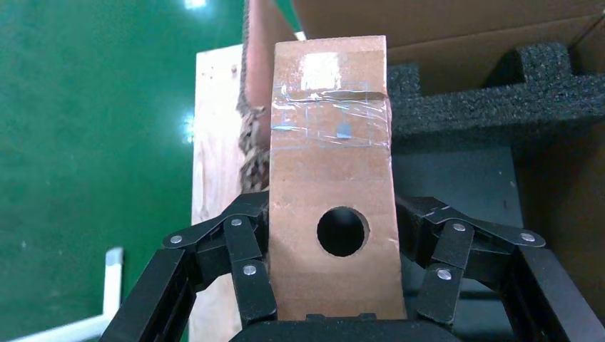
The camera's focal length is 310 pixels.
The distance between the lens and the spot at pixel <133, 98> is 46.8 cm.
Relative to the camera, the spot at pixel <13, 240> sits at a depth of 49.2 cm.
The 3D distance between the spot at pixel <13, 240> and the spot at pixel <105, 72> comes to 30.7 cm.
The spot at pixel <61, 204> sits 47.9 cm from the camera.
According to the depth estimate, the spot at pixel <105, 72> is 48.5 cm from the camera.
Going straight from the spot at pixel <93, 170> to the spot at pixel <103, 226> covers 8.8 cm.
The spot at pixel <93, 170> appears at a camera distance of 47.1 cm.
